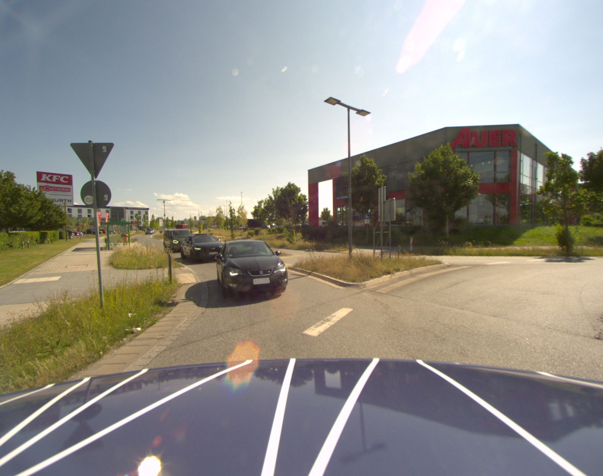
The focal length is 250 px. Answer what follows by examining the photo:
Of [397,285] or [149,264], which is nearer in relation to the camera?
[397,285]

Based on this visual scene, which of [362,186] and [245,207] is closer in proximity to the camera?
[362,186]

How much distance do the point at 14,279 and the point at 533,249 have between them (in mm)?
26343

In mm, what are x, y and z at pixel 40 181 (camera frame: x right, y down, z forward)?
(-81852, -17636, 73862)

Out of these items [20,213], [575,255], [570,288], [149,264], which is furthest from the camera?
[20,213]

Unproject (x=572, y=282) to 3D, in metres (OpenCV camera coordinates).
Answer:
(7.90, 1.31, 7.52)

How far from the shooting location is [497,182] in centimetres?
2678

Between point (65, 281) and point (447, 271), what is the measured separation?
14.8 metres

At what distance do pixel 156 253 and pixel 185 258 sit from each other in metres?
3.21

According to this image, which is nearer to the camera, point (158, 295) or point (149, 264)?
point (158, 295)

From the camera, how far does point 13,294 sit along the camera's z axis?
7085 millimetres

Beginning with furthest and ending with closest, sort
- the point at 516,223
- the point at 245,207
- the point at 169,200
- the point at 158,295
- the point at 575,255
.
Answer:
the point at 245,207
the point at 169,200
the point at 516,223
the point at 575,255
the point at 158,295

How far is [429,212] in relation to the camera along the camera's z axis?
83.7 ft

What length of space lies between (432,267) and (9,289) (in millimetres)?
15070

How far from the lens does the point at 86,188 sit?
4.80 metres

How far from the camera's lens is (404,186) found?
30.6 metres

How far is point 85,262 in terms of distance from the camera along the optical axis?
1386 cm

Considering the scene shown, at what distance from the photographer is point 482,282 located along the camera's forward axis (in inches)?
310

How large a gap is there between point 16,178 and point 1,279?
17946 mm

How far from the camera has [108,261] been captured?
1457 cm

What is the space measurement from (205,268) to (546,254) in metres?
19.3

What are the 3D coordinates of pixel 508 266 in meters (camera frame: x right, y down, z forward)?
(8.86, 1.23, 10.94)

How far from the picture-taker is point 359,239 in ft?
92.1
